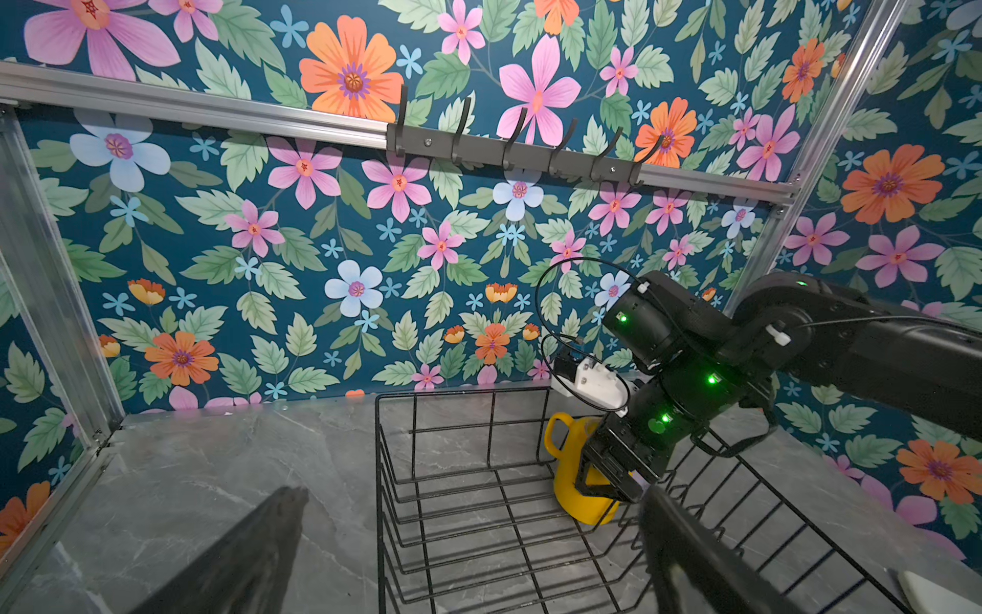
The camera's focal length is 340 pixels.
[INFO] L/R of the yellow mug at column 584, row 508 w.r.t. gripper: Right.
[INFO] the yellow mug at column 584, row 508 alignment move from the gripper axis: Right 14 cm, then down 30 cm.
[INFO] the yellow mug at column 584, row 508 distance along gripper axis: 21 cm.
